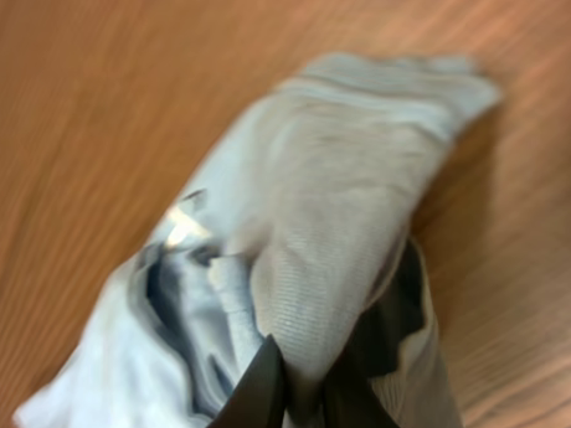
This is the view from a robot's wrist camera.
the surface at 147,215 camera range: 26.3 cm
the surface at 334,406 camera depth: 6.2 cm
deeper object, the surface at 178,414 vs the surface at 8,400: the surface at 8,400
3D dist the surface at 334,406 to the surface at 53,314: 33.6 cm
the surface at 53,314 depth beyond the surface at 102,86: 7.5 cm
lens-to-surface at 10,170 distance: 31.5 cm
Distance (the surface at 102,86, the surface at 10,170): 12.2 cm
